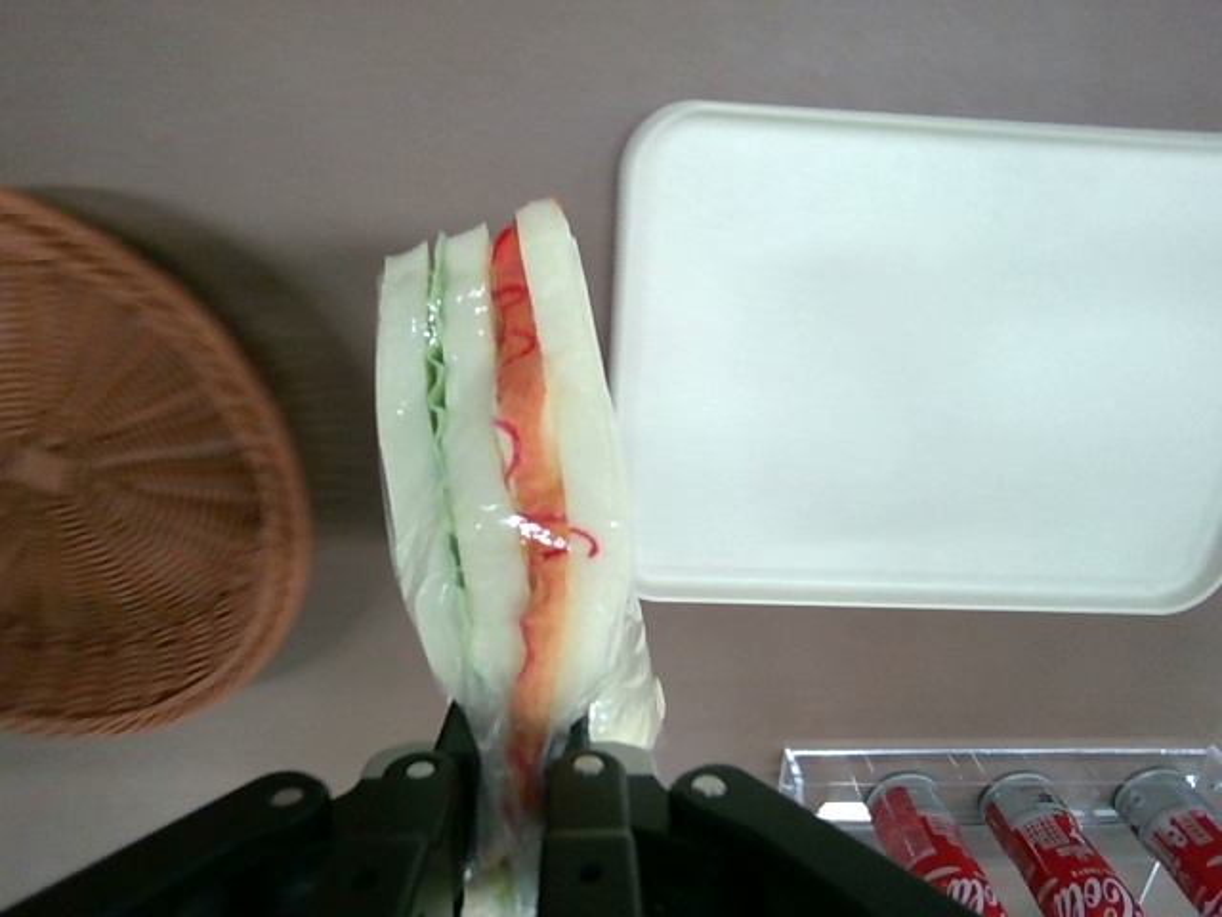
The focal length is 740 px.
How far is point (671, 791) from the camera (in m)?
0.113
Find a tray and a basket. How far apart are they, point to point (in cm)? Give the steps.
Tray: pixel (919, 365), depth ~ 39.4 cm
Basket: pixel (113, 478), depth ~ 39.1 cm
Offset in the image plane ~ 43.3 cm
Depth offset = 39.4 - 39.1 = 0.3 cm
Total distance = sqrt(offset in the image plane**2 + depth offset**2) = sqrt(43.3**2 + 0.3**2) = 43.3 cm
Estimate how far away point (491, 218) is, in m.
0.361
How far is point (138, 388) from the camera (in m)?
0.372
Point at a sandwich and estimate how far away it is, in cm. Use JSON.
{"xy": [512, 516], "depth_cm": 15.0}
